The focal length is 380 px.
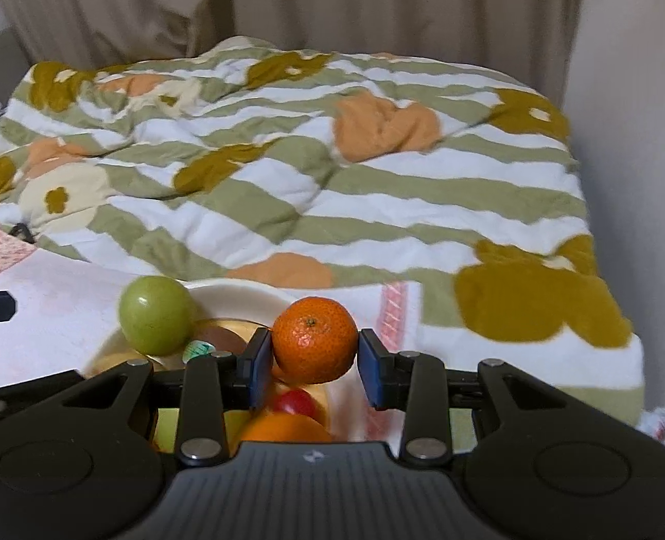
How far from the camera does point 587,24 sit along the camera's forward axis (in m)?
0.678

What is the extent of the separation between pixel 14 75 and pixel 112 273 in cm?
157.0

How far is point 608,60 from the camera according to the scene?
2.039ft

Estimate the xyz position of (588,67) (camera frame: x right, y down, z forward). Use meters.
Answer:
(0.679, -0.509, 0.729)

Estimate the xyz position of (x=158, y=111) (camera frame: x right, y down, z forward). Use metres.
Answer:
(-0.425, -0.386, 0.814)

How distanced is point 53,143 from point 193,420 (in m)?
1.072

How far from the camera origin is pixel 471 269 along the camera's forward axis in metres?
0.451

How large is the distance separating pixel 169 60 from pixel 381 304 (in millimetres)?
1260

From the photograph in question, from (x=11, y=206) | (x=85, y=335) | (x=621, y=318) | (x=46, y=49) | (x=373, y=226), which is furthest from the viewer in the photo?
(x=46, y=49)

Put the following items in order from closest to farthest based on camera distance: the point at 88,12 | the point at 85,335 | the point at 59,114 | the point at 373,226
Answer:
the point at 85,335, the point at 373,226, the point at 59,114, the point at 88,12

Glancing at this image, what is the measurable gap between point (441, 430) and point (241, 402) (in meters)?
0.056

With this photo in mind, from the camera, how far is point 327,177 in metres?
0.676

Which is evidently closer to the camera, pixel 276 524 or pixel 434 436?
pixel 276 524

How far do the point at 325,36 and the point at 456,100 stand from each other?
24.35 inches

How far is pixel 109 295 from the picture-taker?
1.043 feet

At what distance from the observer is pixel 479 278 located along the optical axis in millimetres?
431

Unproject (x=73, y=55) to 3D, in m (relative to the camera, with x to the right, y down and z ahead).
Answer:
(-1.073, -0.882, 1.137)

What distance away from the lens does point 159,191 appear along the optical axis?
0.677m

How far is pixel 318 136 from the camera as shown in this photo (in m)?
0.671

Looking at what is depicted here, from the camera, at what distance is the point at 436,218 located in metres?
0.588

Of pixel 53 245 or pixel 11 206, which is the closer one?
pixel 53 245

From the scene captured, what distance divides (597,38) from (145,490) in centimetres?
109.1

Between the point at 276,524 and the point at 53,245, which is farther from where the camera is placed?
the point at 53,245
